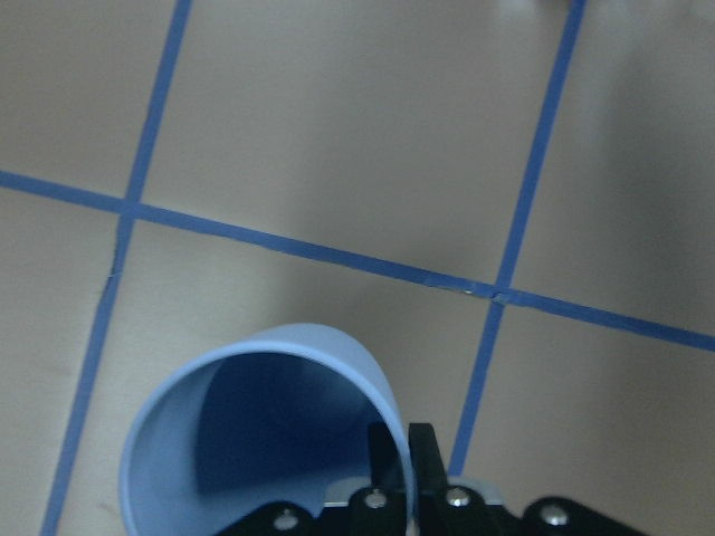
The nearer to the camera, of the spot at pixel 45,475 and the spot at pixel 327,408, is the spot at pixel 327,408.
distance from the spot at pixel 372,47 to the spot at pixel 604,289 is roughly 0.218 m
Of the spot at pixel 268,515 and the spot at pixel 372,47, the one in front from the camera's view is the spot at pixel 268,515.
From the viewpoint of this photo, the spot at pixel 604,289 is 0.340 m away.
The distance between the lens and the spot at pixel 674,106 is 0.342 m.
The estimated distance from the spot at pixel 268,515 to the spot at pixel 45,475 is 0.291 m.
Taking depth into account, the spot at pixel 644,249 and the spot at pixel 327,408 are 0.235 m apart.
